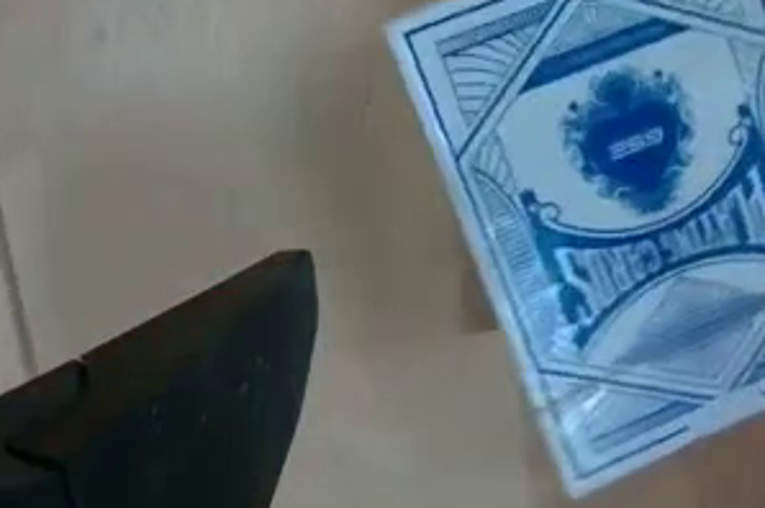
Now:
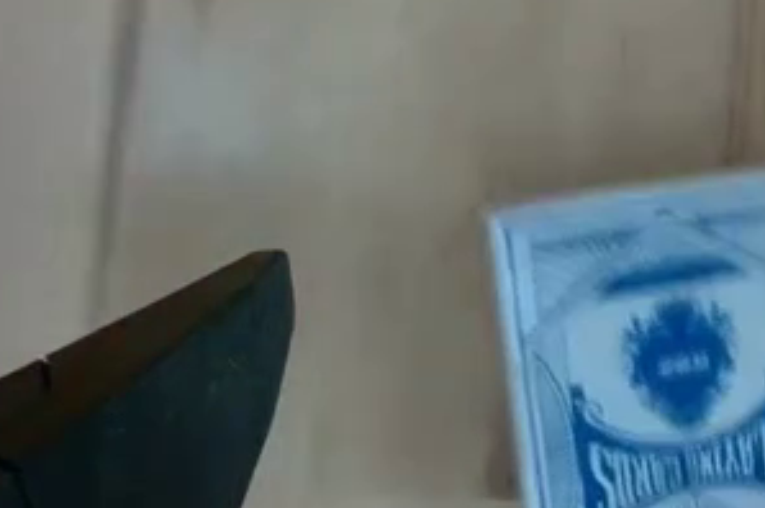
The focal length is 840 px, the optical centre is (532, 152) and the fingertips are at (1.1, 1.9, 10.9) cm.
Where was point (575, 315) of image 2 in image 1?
[507, 114]
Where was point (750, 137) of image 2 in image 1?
out of view
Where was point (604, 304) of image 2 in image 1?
[535, 95]
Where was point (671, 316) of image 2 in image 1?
[611, 94]
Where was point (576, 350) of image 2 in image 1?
[516, 152]
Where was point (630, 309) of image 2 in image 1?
[564, 95]
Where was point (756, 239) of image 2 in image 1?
out of view
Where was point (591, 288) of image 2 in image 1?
[517, 82]
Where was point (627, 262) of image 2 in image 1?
[551, 46]
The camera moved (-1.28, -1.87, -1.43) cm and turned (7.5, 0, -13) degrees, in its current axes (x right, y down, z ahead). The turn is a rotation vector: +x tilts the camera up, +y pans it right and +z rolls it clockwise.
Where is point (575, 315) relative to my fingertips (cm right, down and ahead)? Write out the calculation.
In image 1: (507, 114)
Lens distortion: small
Corrected for the turn = (507, 114) rotated by (-7.5, 0, 13) degrees = (504, 219)
Disparity in y = 219 - 315 = -96 px
Pixels from centre = 219 - 152 = 67 px
Depth = (focal length * move down - pixels from centre * move ahead) / disparity = (840 * (-1.87) - 67 * (-1.43)) / (-96) = (-1570.8 - (-95.81)) / (-96) = -1474.99 / (-96) = 15.4 cm
Right of the camera = (x - centre x) * depth / focal length = (575 - 532) * 15.4 / 840 = 0.8 cm
Down from the camera = (y - centre y) * depth / focal length = (315 - 152) * 15.4 / 840 = 3.0 cm
Offset = (right, down, depth) - fingertips = (0.8, 3.0, 15.4) - (1.1, 1.9, 10.9) = (-0.3, 1.1, 4.5) cm
Between the fingers? no
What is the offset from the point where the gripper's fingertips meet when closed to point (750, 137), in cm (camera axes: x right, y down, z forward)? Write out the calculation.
In image 1: out of view, so can't triangulate
Estimated depth: about 17.8 cm
Right of the camera = (x - centre x) * depth / focal length = (750 - 532) * 17.8 / 840 = 4.6 cm
Down from the camera = (y - centre y) * depth / focal length = (137 - 152) * 17.8 / 840 = -0.3 cm
Offset = (right, down, depth) - fingertips = (4.6, -0.3, 17.8) - (1.1, 1.9, 10.9) = (3.5, -2.2, 6.9) cm
Between the fingers? no
